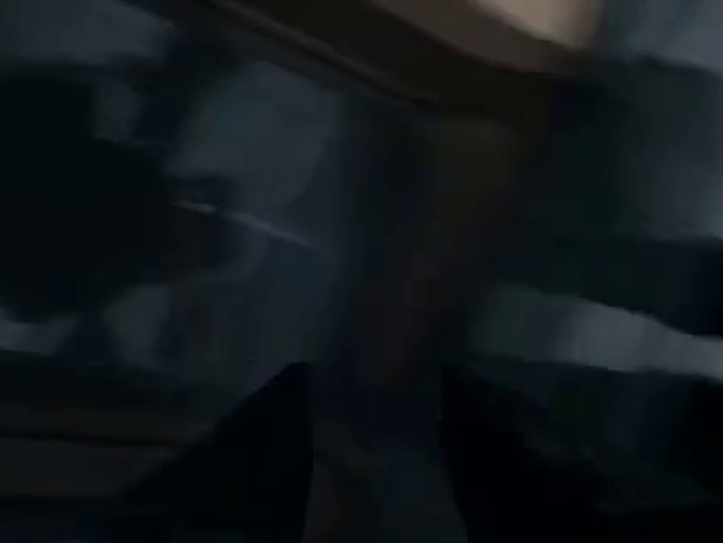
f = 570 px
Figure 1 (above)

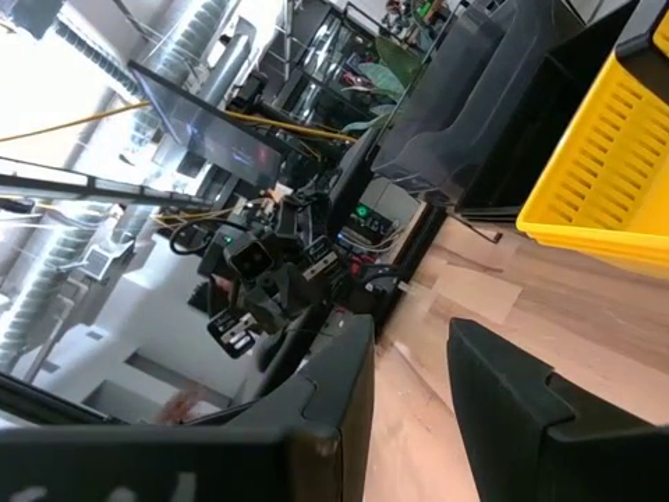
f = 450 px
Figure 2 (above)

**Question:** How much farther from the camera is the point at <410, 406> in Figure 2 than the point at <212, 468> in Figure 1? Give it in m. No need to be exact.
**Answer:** 0.44 m.

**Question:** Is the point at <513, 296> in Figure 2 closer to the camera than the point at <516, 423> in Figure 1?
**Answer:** No.

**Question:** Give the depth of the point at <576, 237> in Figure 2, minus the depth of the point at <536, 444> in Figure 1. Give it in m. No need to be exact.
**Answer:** 0.13 m.

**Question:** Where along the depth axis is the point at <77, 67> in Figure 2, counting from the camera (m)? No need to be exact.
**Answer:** 3.39 m.

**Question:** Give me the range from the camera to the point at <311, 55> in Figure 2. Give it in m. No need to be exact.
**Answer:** 4.00 m.

